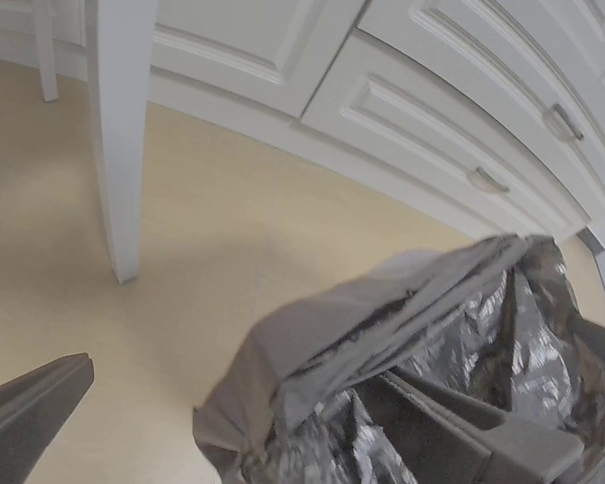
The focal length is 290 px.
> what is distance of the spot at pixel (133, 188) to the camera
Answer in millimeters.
171 millimeters
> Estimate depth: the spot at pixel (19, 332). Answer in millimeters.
214 millimeters
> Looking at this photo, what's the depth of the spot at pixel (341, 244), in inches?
20.0 inches
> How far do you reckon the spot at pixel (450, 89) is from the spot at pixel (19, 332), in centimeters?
66.2 centimeters
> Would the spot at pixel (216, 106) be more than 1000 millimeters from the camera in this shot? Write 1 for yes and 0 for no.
0
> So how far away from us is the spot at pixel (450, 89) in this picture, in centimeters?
40.6 centimeters
